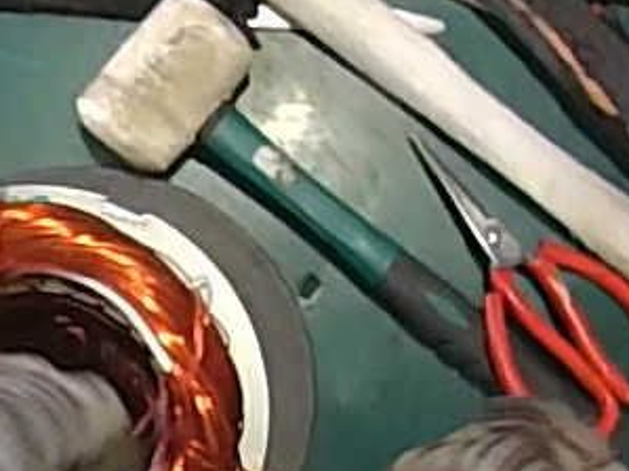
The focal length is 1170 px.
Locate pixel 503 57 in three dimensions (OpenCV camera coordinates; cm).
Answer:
(8.9, -8.3, 54.5)

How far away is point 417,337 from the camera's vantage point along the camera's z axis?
0.527 meters

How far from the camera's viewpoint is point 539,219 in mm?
544

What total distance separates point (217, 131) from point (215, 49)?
0.124ft

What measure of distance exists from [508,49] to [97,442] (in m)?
0.294

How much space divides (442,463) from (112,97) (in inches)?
8.83

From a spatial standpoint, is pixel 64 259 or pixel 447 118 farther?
pixel 447 118

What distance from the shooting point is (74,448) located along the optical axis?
1.086ft

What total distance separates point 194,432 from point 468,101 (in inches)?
9.09

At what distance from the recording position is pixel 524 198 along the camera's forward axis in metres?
0.535

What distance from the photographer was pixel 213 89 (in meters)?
0.505

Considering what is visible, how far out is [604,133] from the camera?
53.0cm

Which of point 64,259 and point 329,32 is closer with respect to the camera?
point 64,259

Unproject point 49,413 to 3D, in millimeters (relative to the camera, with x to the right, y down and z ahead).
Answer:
(-71, 48, 321)

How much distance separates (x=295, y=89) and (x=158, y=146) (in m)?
0.079

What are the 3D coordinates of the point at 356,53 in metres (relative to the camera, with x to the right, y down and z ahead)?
(0.019, -0.083, 0.536)

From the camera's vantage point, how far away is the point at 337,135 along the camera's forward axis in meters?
0.550

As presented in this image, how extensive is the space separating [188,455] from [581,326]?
0.759 feet

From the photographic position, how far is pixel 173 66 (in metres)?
0.497

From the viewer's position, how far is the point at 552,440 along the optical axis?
0.357 m
